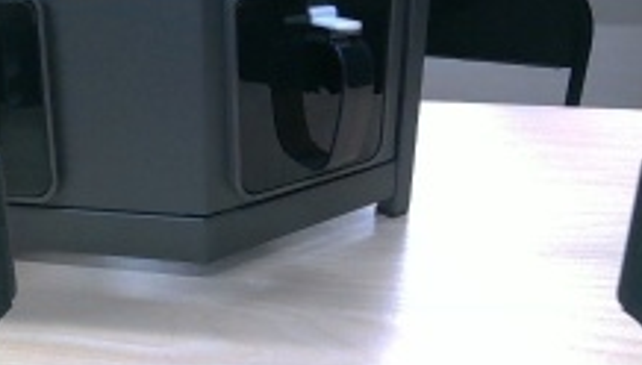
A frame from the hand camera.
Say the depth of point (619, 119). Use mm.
584 mm
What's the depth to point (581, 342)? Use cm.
25.5 cm
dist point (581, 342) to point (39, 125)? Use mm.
226 mm
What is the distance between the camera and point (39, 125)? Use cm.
24.7 cm
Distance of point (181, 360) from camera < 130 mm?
no
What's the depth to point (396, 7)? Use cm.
28.2 cm
